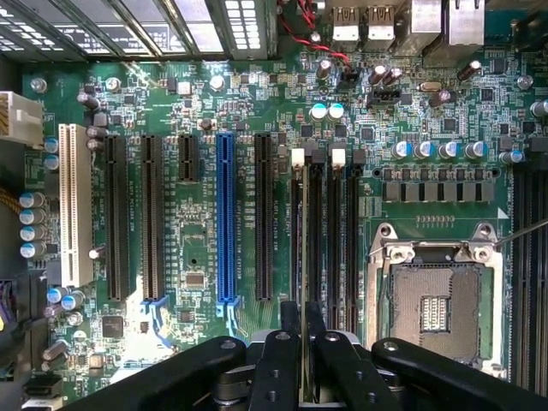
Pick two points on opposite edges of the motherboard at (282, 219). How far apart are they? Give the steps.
Physical size ≈ 26.8 cm
Endpoints: (31, 233), (512, 207)
Size in the image = √((512 - 31)² + (233 - 207)²) = 482 px
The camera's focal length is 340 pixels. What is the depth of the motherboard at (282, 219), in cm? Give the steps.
Distance = focal length × physical size / size in the image = 340 × 26.8 / 482 = 18.9 cm
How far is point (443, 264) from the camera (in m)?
0.187
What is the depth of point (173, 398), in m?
0.081
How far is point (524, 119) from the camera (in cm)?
18.7
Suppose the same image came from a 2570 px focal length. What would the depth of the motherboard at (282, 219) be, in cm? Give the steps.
Distance = focal length × physical size / size in the image = 2570 × 26.8 / 482 = 142.9 cm
